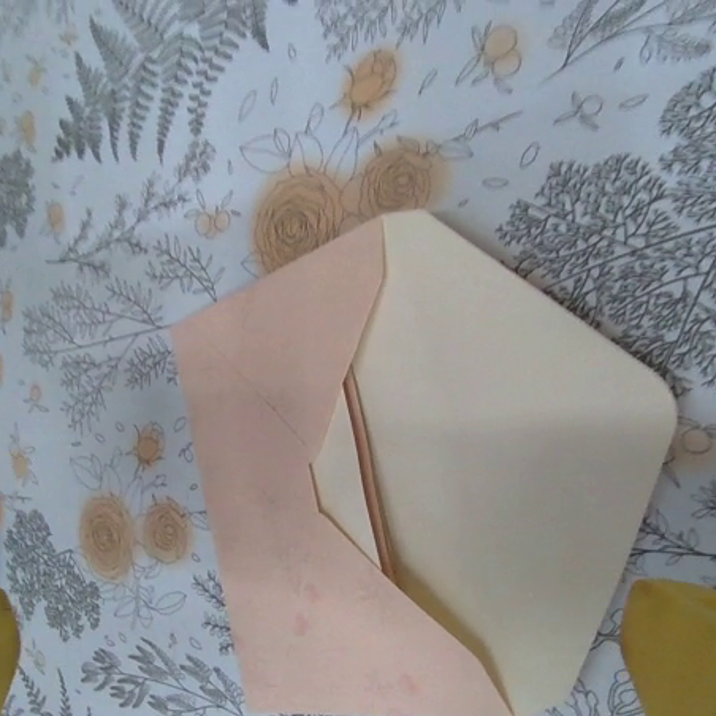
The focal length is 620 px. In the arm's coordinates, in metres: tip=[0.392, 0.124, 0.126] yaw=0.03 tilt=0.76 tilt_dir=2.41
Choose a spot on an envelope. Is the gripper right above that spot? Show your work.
Envelope: pixel (520, 434)
Spot straight below the gripper: (525, 513)
Gap right in the picture ≈ 0.000 m
Gap up in the picture ≈ 0.023 m
Picture right, in the arm's axes = (cos(yaw), sin(yaw)) = (cos(0.03), sin(0.03)) = (1.000, 0.030)
Picture up, in the arm's axes = (-sin(yaw), cos(yaw)) = (-0.030, 1.000)
Move = gap right × picture right + gap up × picture up = 0.000 × (1.000, 0.030) + 0.023 × (-0.030, 1.000) = (-0.001, 0.023) m
New position = tip + move = (0.392, 0.124) + (-0.001, 0.023) = (0.391, 0.147) m
Length of the move = √((-0.001)² + 0.023²) = 0.023 m
Lined up (within 0.02 m)? 0.023 ≥ 0.02, so no
